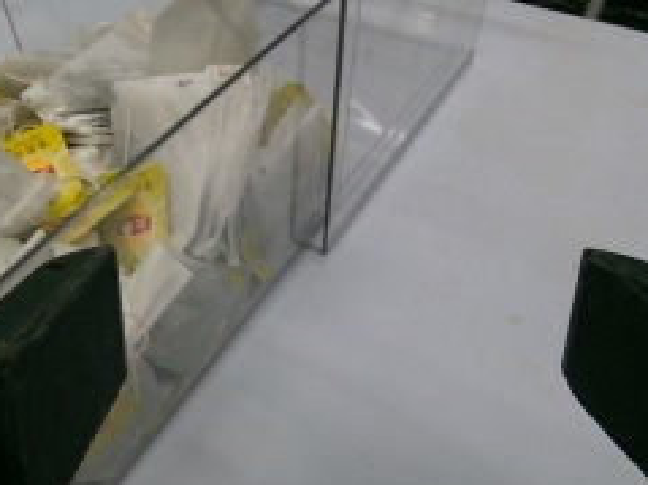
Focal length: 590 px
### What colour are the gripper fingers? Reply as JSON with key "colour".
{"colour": "black"}

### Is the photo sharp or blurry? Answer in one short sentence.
The photo is somewhat blurry and low in detail.

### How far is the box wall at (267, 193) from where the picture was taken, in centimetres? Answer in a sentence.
The box wall at (267, 193) has a depth from the camera of 18.9 cm.

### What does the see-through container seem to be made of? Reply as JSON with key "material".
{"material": "clear plastic"}

